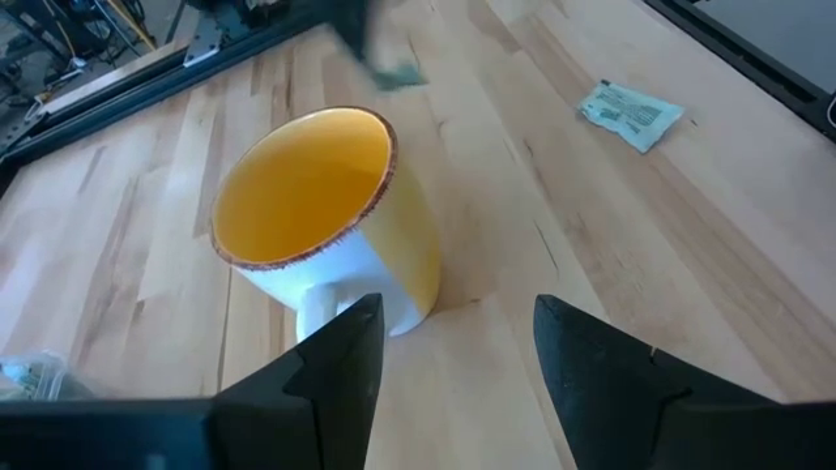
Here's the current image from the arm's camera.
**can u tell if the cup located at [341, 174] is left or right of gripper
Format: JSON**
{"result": "left"}

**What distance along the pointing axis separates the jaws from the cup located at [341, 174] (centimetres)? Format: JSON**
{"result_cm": 11.1}

